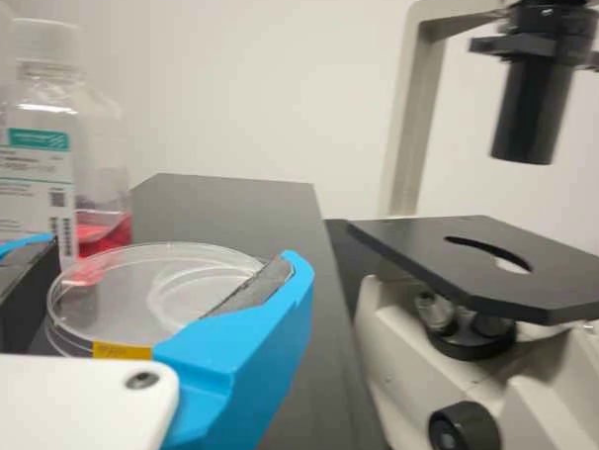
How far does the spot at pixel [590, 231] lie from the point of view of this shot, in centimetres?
115.5 cm
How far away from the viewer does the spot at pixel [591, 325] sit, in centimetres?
27.8 cm
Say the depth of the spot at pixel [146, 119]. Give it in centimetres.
110.5 cm
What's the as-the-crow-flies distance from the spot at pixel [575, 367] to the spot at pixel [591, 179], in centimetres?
104.1 cm
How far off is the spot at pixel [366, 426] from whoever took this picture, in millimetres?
190 mm
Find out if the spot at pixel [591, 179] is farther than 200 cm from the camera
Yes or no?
no
